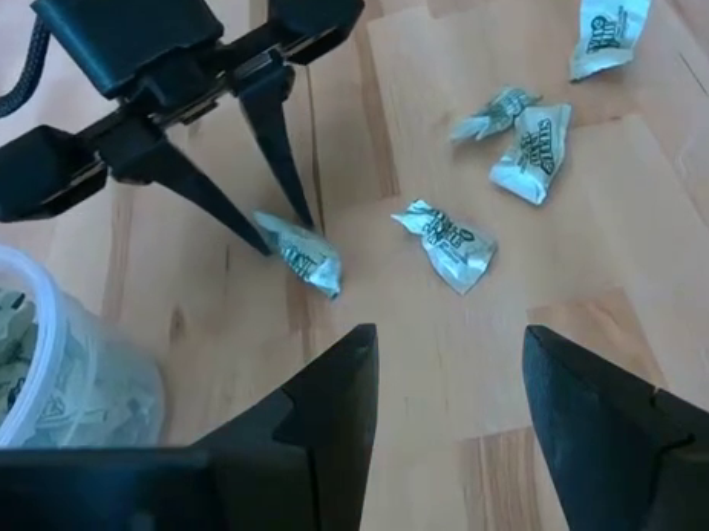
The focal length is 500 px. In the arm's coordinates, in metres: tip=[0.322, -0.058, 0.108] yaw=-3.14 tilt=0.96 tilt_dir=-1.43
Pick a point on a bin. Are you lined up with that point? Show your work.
Bin: pixel (19, 355)
Spot straight below the gripper: (485, 454)
Gap right in the picture ≈ -0.168 m
Gap up in the picture ≈ 0.028 m
Picture right, in the arm's axes = (cos(yaw), sin(yaw)) = (cos(-3.14), sin(-3.14)) = (-1.000, -0.002)
Picture up, in the arm's axes = (-sin(yaw), cos(yaw)) = (0.002, -1.000)
Move = gap right × picture right + gap up × picture up = -0.168 × (-1.000, -0.002) + 0.028 × (0.002, -1.000) = (0.168, -0.028) m
Goal = tip + move = (0.322, -0.058) + (0.168, -0.028) = (0.490, -0.086) m
Length of the move = √(0.168² + (-0.028)²) = 0.170 m
Lined up (within 0.02 m)? 0.170 ≥ 0.02, so no
